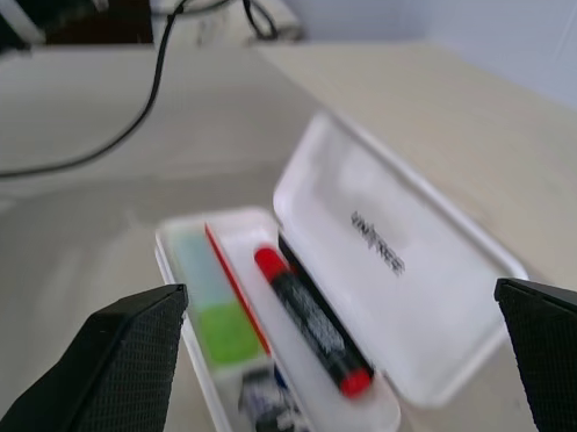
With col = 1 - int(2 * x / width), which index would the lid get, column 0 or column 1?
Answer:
Column 0.
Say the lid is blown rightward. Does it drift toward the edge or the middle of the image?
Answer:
The edge.
